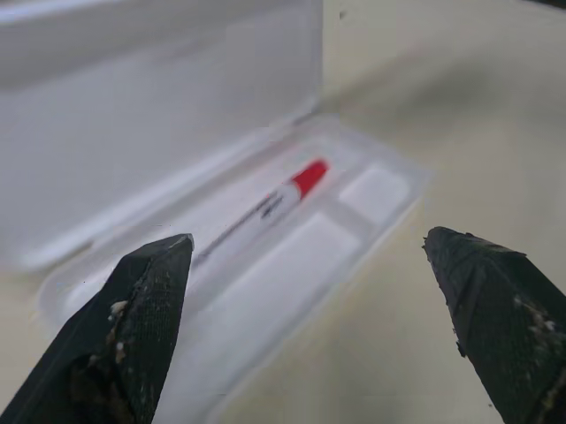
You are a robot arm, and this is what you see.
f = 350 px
[request] Find the distance between point 331,333 and the camera. Answer in cm. Tell me briefly.
[reply] The distance between the lens and point 331,333 is 15 cm.
[request] Nearer to camera: point 220,274, or point 130,358? Use a full sentence.
[reply] Between point 220,274 and point 130,358, the one that comes first in depth is point 130,358.
[request] How far off is point 317,373 from whoever took this picture? Answer in cm. Tell me briefly.
[reply] The camera sees point 317,373 at a depth of 14 cm.
[request] Estimate the distance that separates point 317,373 and point 451,299. Answer in cm. Use a full sentence.
[reply] Measured in 3D, the distance from point 317,373 to point 451,299 is 8 cm.
[request] Looking at this photo, what's the depth of point 263,346? Answer in cm. Tell me briefly.
[reply] Point 263,346 lies at roughly 15 cm from the camera.
[request] Find the distance between point 451,299 and the camera. Answer in cm. Tell me briefly.
[reply] By my estimate, point 451,299 is 9 cm from the camera.
[request] How far from point 220,274 is point 130,358? Answer in cm. Use a full sentence.
[reply] The real-world distance between point 130,358 and point 220,274 is approximately 11 cm.
